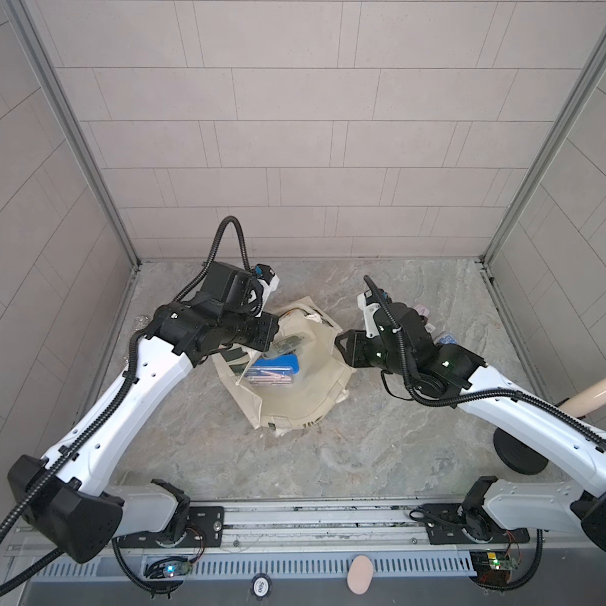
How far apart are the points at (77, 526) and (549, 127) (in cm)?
118.9
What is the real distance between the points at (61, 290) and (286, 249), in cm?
64.3
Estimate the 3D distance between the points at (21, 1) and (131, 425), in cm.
84.2
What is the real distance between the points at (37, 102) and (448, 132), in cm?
93.9
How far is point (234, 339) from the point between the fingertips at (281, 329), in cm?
15.3
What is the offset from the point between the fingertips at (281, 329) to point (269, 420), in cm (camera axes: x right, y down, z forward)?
-2.4, 18.6, 1.9
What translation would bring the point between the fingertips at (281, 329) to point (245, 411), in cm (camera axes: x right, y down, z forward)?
-7.5, 17.2, 3.5
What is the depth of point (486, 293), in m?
1.131
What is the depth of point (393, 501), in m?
0.778
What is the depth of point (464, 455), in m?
0.829
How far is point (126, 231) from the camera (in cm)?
114.1
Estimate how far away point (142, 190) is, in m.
1.048
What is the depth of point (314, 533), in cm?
73.0
